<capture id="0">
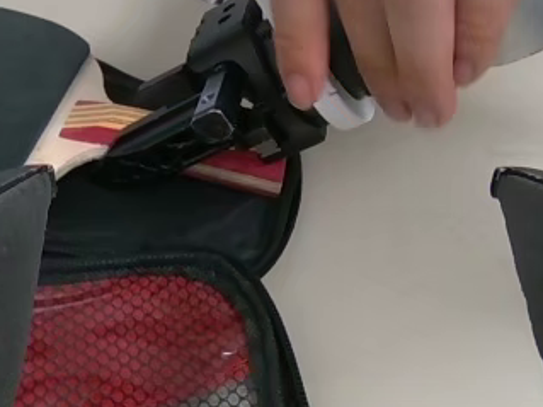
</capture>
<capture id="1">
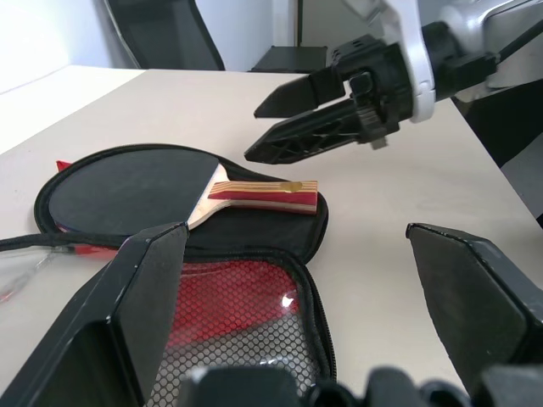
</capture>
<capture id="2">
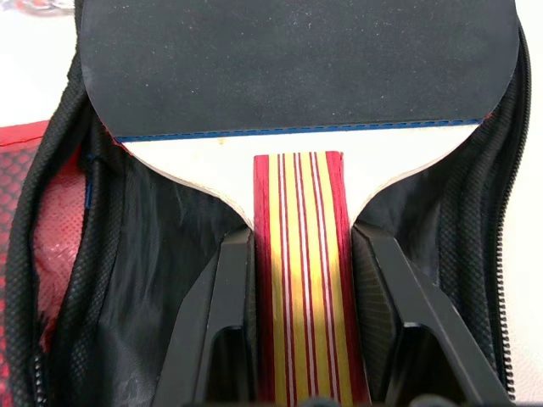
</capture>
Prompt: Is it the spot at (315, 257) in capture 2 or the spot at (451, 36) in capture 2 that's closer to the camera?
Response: The spot at (315, 257) in capture 2.

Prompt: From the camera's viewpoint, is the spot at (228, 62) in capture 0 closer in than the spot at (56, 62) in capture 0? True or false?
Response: True.

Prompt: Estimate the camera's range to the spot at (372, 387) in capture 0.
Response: 234 mm.

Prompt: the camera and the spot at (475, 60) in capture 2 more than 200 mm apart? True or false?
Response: False.

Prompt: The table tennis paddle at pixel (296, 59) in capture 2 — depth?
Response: 112 mm.

